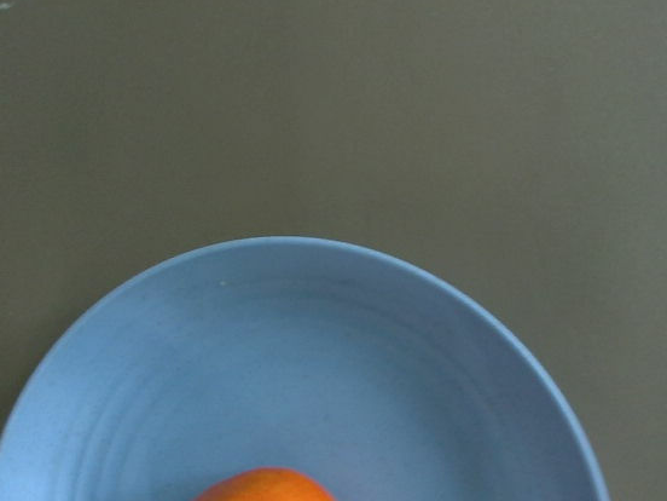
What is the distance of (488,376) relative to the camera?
20.0 centimetres

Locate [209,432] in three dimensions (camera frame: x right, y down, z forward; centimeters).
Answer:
(-4.9, 7.2, 22.4)

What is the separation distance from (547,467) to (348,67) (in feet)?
0.550

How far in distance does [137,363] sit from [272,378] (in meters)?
0.054

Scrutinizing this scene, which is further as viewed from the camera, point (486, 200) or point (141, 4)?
point (141, 4)

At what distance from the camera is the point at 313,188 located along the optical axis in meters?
0.226

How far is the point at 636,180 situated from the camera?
208 mm

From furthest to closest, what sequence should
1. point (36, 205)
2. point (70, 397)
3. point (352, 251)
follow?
1. point (36, 205)
2. point (70, 397)
3. point (352, 251)

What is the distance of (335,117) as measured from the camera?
0.744ft

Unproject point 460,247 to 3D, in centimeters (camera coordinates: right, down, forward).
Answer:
(4.9, -0.1, 21.6)

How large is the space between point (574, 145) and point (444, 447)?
124 millimetres

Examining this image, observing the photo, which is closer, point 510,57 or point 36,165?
point 510,57

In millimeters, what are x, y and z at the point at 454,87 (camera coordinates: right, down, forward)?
(48, -65, 220)

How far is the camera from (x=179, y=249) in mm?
233

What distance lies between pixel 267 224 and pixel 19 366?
0.123 metres

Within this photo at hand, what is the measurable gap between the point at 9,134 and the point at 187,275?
4.48 inches

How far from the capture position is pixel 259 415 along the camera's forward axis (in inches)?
8.73

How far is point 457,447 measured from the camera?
0.208 metres

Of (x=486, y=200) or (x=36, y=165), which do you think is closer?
(x=486, y=200)

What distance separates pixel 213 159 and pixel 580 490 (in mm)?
184

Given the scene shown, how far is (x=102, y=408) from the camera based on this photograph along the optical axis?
225 millimetres

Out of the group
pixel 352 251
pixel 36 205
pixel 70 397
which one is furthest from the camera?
pixel 36 205

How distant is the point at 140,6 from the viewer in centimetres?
24.0
